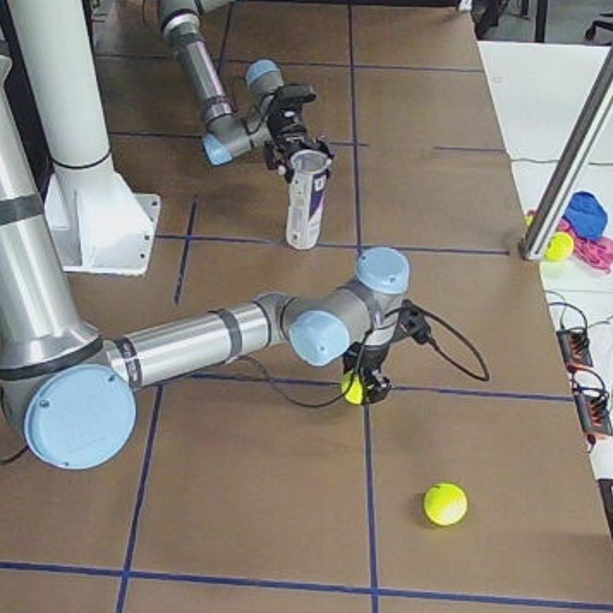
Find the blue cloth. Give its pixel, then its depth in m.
(588, 217), 1.648 m
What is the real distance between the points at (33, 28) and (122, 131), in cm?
67.7
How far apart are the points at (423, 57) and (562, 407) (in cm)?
131.0
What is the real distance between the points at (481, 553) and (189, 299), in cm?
76.4
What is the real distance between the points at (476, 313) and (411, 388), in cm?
26.0
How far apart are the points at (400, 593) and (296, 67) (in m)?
1.60
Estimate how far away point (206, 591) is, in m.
1.00
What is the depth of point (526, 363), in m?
1.27
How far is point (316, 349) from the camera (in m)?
0.87
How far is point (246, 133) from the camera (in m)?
1.48
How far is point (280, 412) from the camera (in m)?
1.20
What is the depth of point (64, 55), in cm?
109.4
